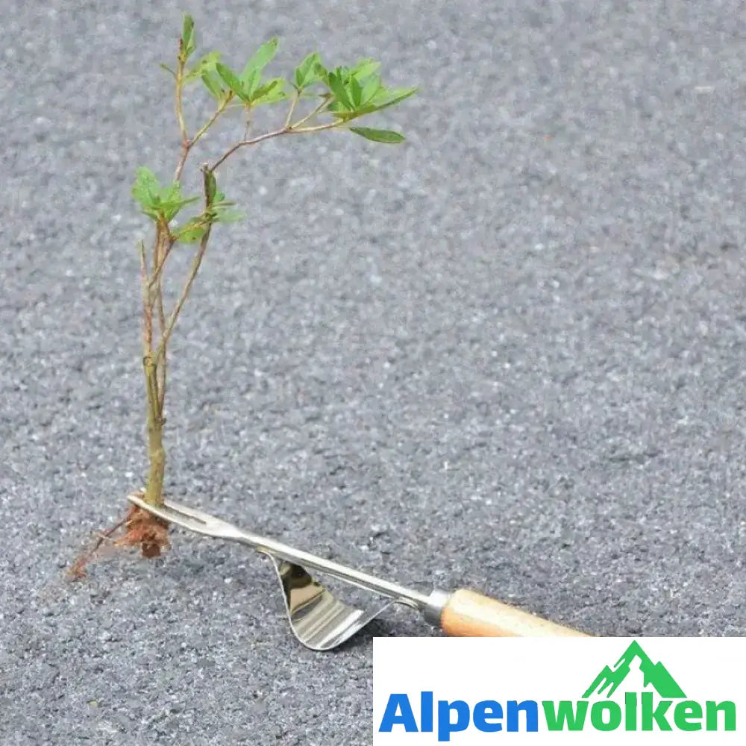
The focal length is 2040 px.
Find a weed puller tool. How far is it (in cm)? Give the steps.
Location: (344, 618)
Edges: (127, 498), (582, 636)
Apparent span = √((582 - 127)² + (636 - 498)²) = 475 px
Physical span ≈ 24.6 cm
Distance = focal length × physical span / apparent span = 2040 × 24.6 / 475 = 105.7 cm
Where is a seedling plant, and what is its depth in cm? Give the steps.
Location: (209, 207)
Edges: (75, 574), (277, 42)
Apparent span = √((277 - 75)² + (574 - 42)²) = 569 px
Physical span ≈ 28.5 cm
Distance = focal length × physical span / apparent span = 2040 × 28.5 / 569 = 102.2 cm
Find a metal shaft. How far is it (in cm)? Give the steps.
Location: (336, 570)
Edges: (225, 537), (430, 604)
Apparent span = √((430 - 225)² + (604 - 537)²) = 216 px
Physical span ≈ 11.0 cm
Distance = focal length × physical span / apparent span = 2040 × 11.0 / 216 = 103.9 cm
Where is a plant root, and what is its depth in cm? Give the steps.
Location: (130, 537)
Edges: (67, 571), (165, 521)
Apparent span = √((165 - 67)² + (571 - 521)²) = 110 px
Physical span ≈ 6.0 cm
Distance = focal length × physical span / apparent span = 2040 × 6.0 / 110 = 111.3 cm
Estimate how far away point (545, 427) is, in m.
1.21
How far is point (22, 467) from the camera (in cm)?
117.3
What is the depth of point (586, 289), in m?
1.34
